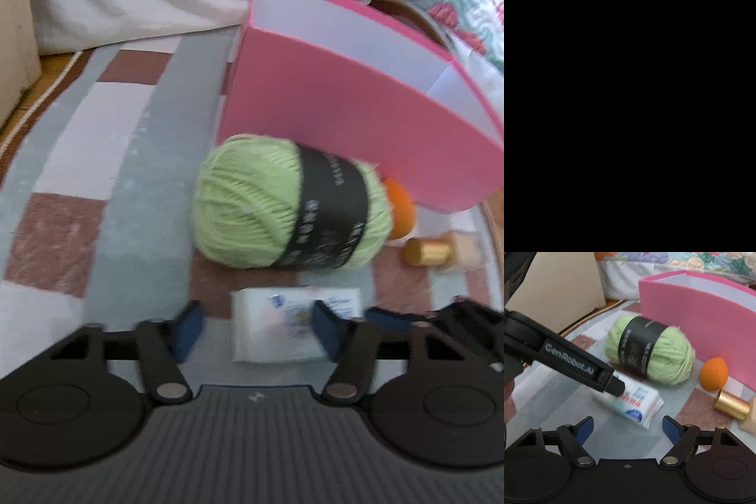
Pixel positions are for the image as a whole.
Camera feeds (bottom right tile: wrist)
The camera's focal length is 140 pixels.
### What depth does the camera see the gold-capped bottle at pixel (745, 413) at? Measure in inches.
4.7in or so.

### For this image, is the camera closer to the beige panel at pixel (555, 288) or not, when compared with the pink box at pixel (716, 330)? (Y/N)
N.

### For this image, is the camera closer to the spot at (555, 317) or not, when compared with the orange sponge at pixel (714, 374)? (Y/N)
N.

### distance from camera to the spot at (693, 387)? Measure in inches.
Roughly 7.1in.

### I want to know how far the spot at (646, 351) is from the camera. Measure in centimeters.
Depth: 15.1cm.

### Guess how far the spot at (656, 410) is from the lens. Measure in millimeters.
I'd say 161mm.

